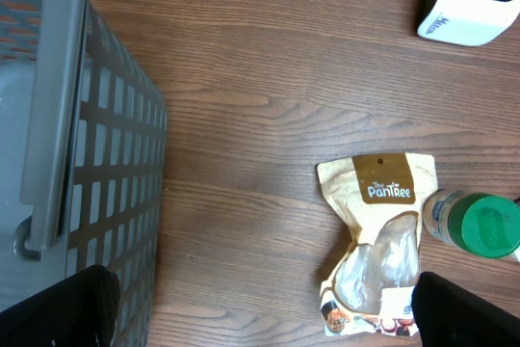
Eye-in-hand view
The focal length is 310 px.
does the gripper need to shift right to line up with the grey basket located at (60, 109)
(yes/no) No
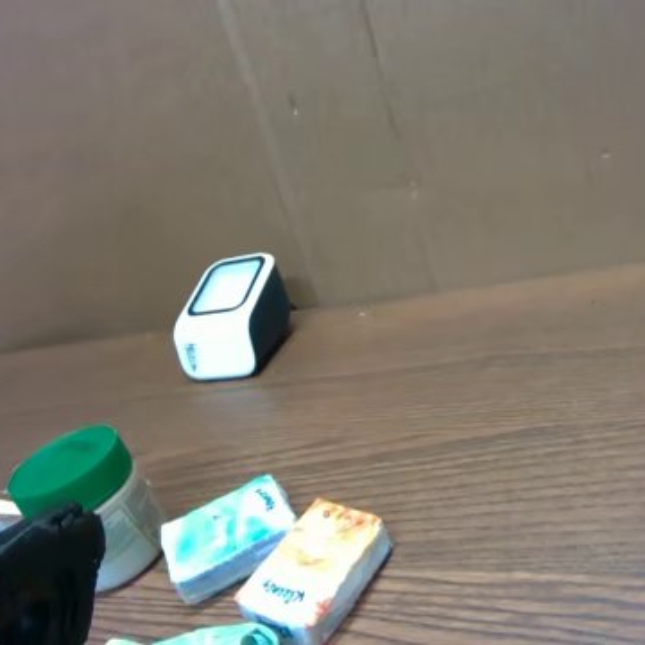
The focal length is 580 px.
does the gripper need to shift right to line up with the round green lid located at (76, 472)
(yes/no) No
